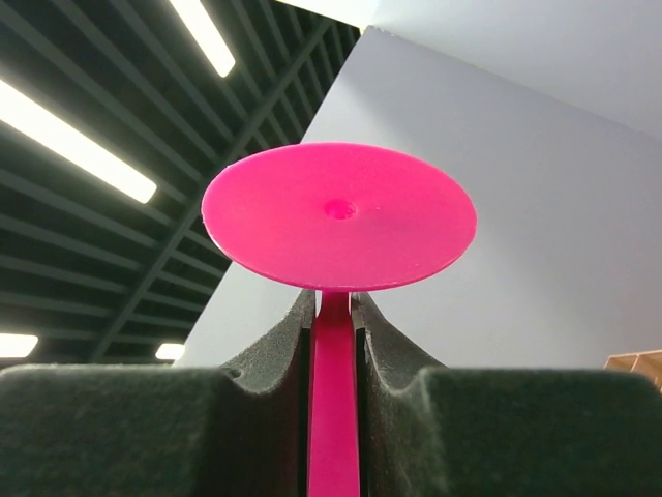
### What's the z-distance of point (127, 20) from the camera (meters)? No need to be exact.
Roughly 1.49 m.

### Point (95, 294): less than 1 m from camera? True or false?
False.

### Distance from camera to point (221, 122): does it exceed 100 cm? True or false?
True.

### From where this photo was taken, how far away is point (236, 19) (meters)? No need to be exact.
Its depth is about 1.94 m.

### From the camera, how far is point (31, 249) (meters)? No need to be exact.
Roughly 1.72 m from the viewpoint.

